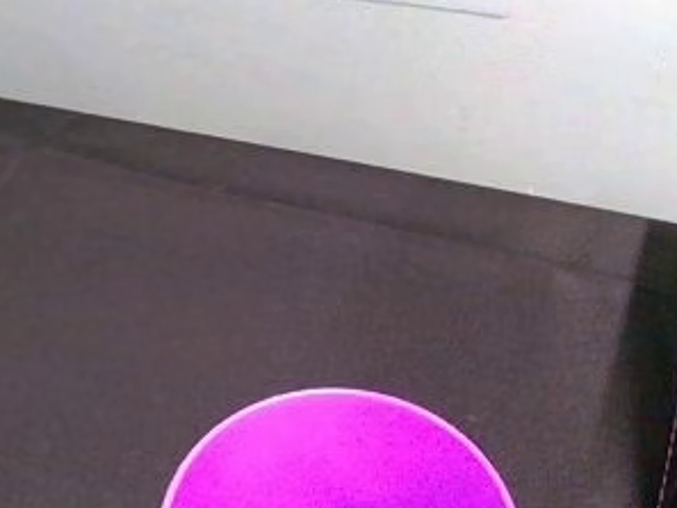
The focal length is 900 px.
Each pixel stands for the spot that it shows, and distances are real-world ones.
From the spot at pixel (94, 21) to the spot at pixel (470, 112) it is 29.6 centimeters.
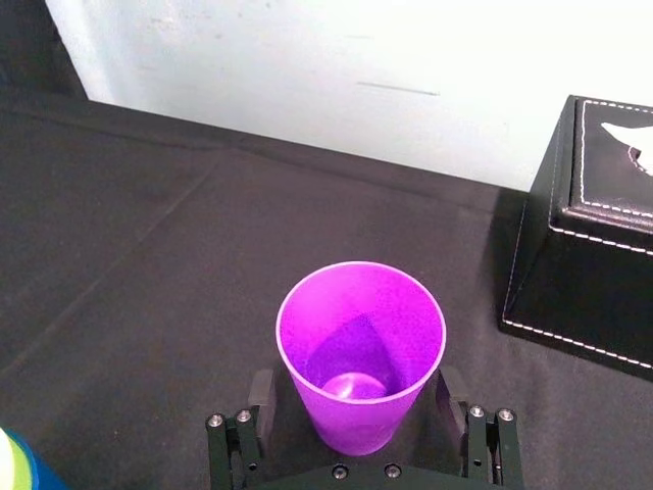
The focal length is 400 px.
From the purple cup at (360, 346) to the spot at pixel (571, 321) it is 11.4 centimeters.
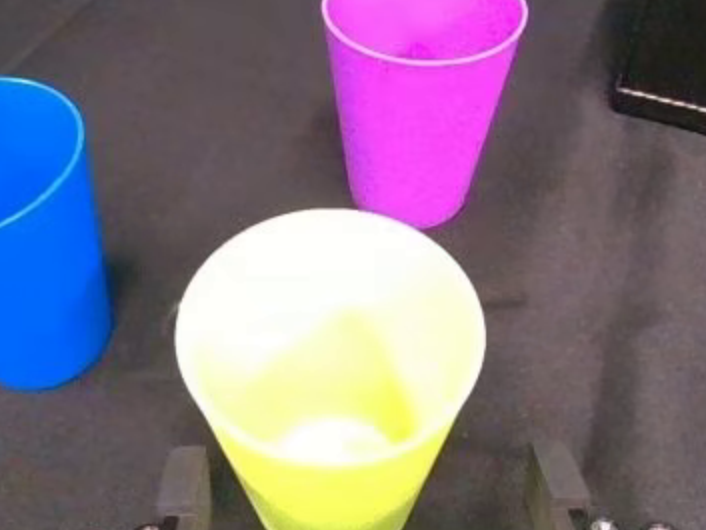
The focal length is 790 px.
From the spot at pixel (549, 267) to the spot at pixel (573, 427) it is 6.2 centimeters.
